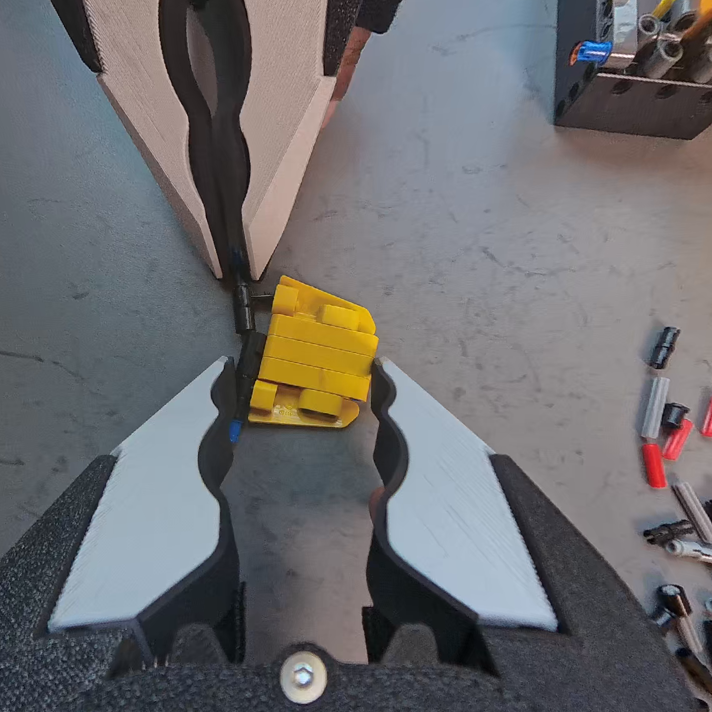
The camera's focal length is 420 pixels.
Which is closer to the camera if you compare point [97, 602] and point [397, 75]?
Point [97, 602], it seems.

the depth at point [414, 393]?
Somewhere near 4.6 in.

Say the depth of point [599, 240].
Point [599, 240] sits about 7.3 in away.

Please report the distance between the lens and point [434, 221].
Somewhere near 6.9 in.

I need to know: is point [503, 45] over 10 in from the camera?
No.

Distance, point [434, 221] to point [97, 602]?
Looks like 6.4 in.

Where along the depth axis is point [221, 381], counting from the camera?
About 4.7 in.

